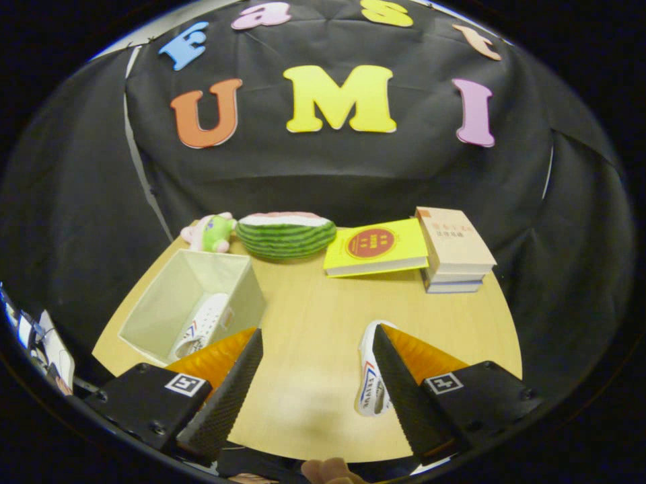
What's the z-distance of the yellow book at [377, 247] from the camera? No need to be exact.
About 55 centimetres from the camera.

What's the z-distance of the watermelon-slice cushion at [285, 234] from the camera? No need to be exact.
About 55 centimetres from the camera.

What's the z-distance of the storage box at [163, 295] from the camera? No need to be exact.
About 36 centimetres from the camera.

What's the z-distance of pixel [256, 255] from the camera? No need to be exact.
About 66 centimetres from the camera.

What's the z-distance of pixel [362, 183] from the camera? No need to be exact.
About 71 centimetres from the camera.

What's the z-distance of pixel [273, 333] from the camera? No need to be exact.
About 42 centimetres from the camera.

